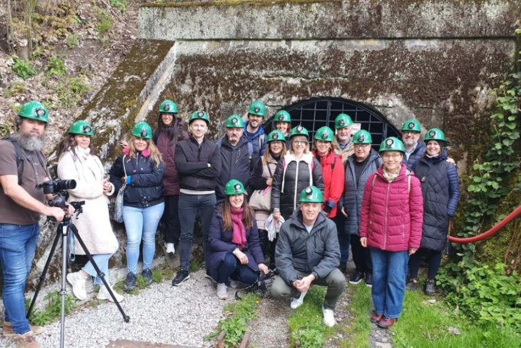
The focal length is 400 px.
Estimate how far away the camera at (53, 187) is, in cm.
353.3
